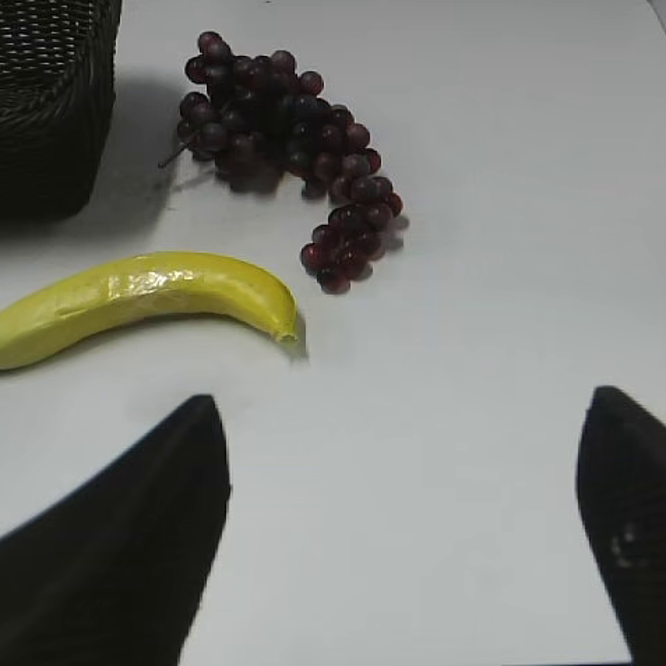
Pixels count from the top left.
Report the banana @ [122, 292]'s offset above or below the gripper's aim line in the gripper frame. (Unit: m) down: 0.082
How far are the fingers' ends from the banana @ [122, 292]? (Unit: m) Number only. 0.320
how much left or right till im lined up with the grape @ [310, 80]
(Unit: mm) left: 61
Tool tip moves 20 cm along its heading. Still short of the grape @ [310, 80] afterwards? Yes
